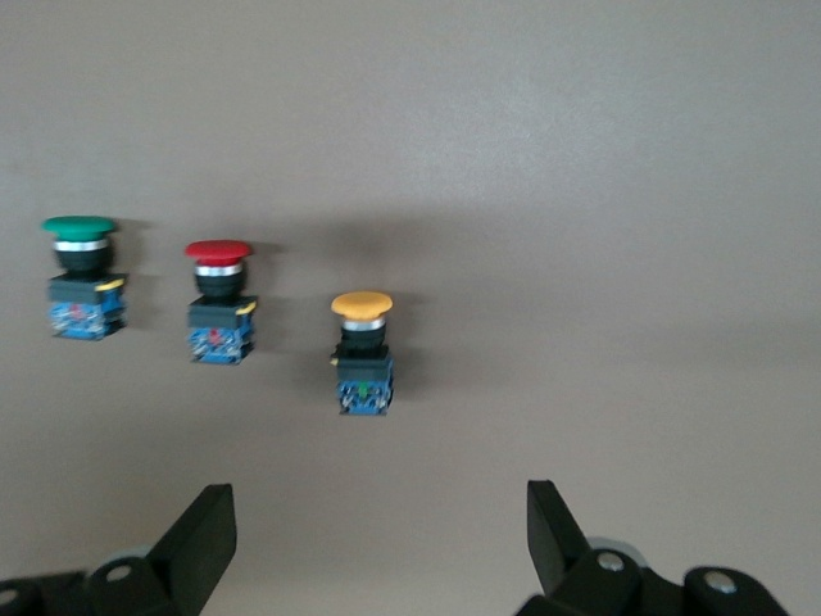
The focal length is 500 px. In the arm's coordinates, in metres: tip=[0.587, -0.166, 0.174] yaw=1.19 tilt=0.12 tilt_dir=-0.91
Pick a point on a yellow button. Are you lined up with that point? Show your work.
Yellow button: pixel (363, 307)
Spot straight below the gripper: (411, 335)
Gap right in the picture: about -0.028 m
Gap up in the picture: about 0.027 m
Picture right, in the arm's axes = (cos(yaw), sin(yaw)) = (cos(1.19), sin(1.19)) = (0.372, 0.928)
Picture up, in the arm's axes = (-sin(yaw), cos(yaw)) = (-0.928, 0.372)
Move = gap right * picture right + gap up * picture up = -0.028 * (0.372, 0.928) + 0.027 * (-0.928, 0.372) = (-0.035, -0.016) m
Goal = tip + move = (0.587, -0.166) + (-0.035, -0.016) = (0.552, -0.182) m
Length of the move = sqrt((-0.035)^2 + (-0.016)^2) = 0.038 m
Lined up (within 0.02 m)? 0.038 >= 0.02, so no
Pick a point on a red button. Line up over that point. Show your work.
Red button: pixel (214, 253)
Spot straight below the gripper: (411, 335)
Gap right in the picture: about -0.122 m
Gap up in the picture: about 0.062 m
Picture right, in the arm's axes = (cos(yaw), sin(yaw)) = (cos(1.19), sin(1.19)) = (0.372, 0.928)
Picture up, in the arm's axes = (-sin(yaw), cos(yaw)) = (-0.928, 0.372)
Move = gap right * picture right + gap up * picture up = -0.122 * (0.372, 0.928) + 0.062 * (-0.928, 0.372) = (-0.103, -0.090) m
Goal = tip + move = (0.587, -0.166) + (-0.103, -0.090) = (0.484, -0.256) m
Length of the move = sqrt((-0.103)^2 + (-0.090)^2) = 0.137 m
Lined up to begin with (within 0.02 m)? 0.137 >= 0.02, so no
